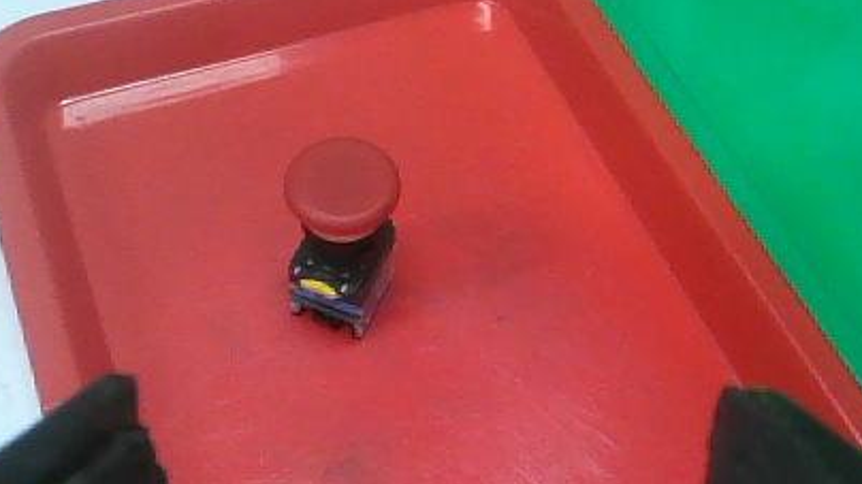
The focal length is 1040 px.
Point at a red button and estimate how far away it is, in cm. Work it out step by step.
Pixel: (344, 178)
Edge pixels: (304, 225), (380, 150)
Apparent span = sqrt((380 - 304)^2 + (225 - 150)^2) = 107 px
Actual span ≈ 3.7 cm
Depth = focal length * actual span / apparent span = 1040 * 3.7 / 107 = 36.0 cm
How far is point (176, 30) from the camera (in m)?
0.449
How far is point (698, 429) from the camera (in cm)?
38.2
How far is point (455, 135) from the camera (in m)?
0.454
